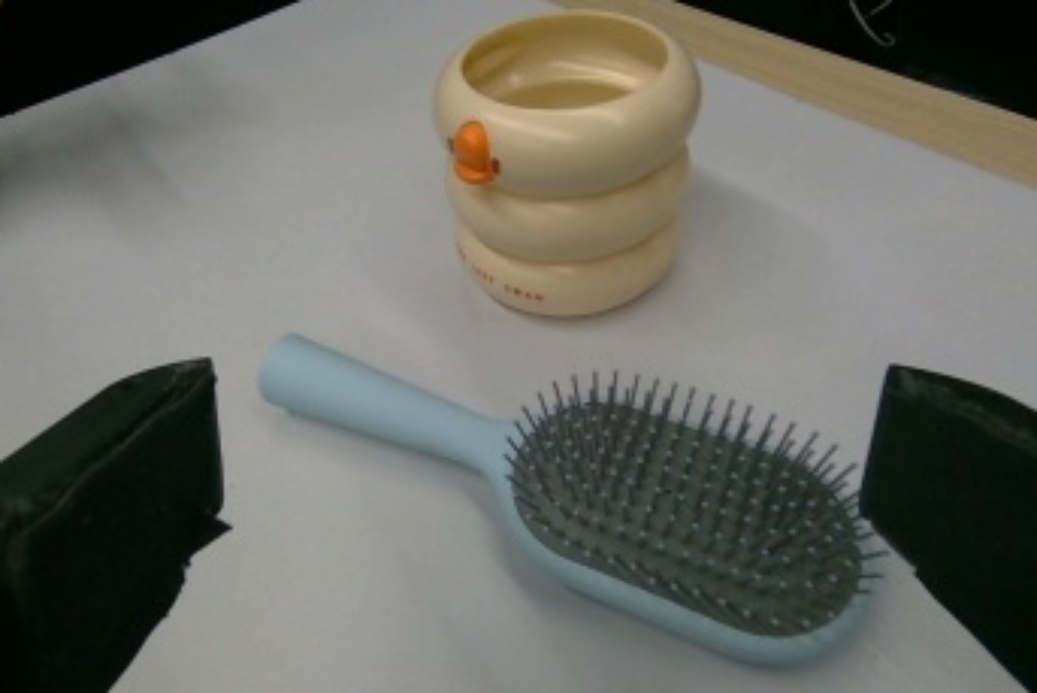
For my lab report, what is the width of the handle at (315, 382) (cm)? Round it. 2 cm
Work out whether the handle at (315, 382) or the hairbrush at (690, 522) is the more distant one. the handle
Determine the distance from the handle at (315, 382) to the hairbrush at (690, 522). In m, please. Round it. 0.15 m
